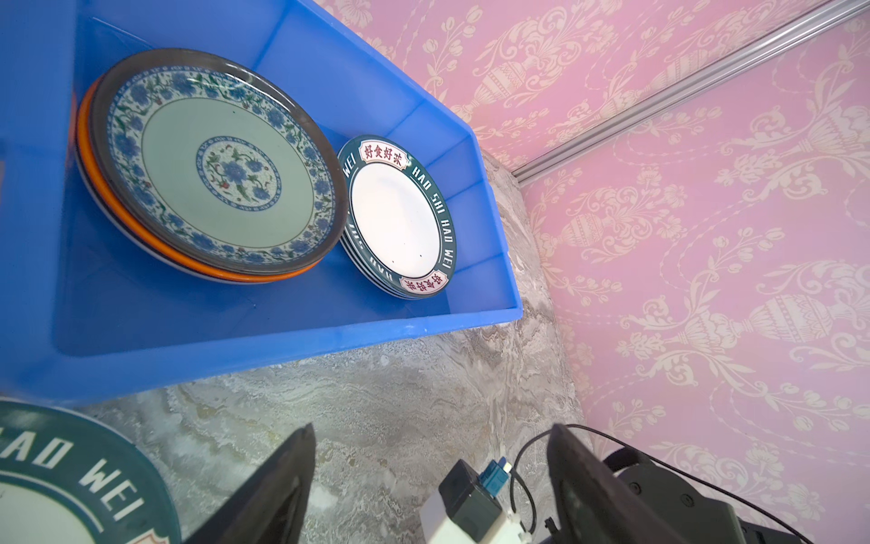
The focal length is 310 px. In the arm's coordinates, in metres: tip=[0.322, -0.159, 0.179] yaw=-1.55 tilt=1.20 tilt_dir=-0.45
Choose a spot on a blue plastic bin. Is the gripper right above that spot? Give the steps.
Blue plastic bin: pixel (113, 325)
Spot straight below the gripper: (223, 450)
Gap right in the image ≈ -0.072 m
Gap up in the image ≈ 0.056 m
Image right, in the arm's axes = (cos(yaw), sin(yaw)) = (cos(-1.55), sin(-1.55)) = (0.021, -1.000)
Image up, in the arm's axes = (-sin(yaw), cos(yaw)) = (1.000, 0.021)
Move = gap right · image right + gap up · image up = -0.072 · (0.021, -1.000) + 0.056 · (1.000, 0.021) = (0.054, 0.073) m
New position = tip + move = (0.322, -0.159) + (0.054, 0.073) = (0.376, -0.086) m
Length of the move = √(0.054² + 0.073²) = 0.091 m
Lined up (within 0.02 m)? 0.091 ≥ 0.02, so no
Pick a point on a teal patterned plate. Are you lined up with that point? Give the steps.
Teal patterned plate: pixel (219, 163)
Spot straight below the gripper: (223, 450)
Gap right in the image ≈ -0.062 m
Gap up in the image ≈ 0.158 m
Image right, in the arm's axes = (cos(yaw), sin(yaw)) = (cos(-1.55), sin(-1.55)) = (0.021, -1.000)
Image up, in the arm's axes = (-sin(yaw), cos(yaw)) = (1.000, 0.021)
Move = gap right · image right + gap up · image up = -0.062 · (0.021, -1.000) + 0.158 · (1.000, 0.021) = (0.157, 0.065) m
New position = tip + move = (0.322, -0.159) + (0.157, 0.065) = (0.479, -0.094) m
Length of the move = √(0.157² + 0.065²) = 0.170 m
Lined up (within 0.02 m)? 0.170 ≥ 0.02, so no
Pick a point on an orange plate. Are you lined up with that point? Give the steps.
Orange plate: pixel (83, 134)
Spot straight below the gripper: (223, 450)
Gap right in the image ≈ -0.115 m
Gap up in the image ≈ 0.126 m
Image right, in the arm's axes = (cos(yaw), sin(yaw)) = (cos(-1.55), sin(-1.55)) = (0.021, -1.000)
Image up, in the arm's axes = (-sin(yaw), cos(yaw)) = (1.000, 0.021)
Move = gap right · image right + gap up · image up = -0.115 · (0.021, -1.000) + 0.126 · (1.000, 0.021) = (0.124, 0.118) m
New position = tip + move = (0.322, -0.159) + (0.124, 0.118) = (0.446, -0.041) m
Length of the move = √(0.124² + 0.118²) = 0.171 m
Lined up (within 0.02 m)? 0.171 ≥ 0.02, so no
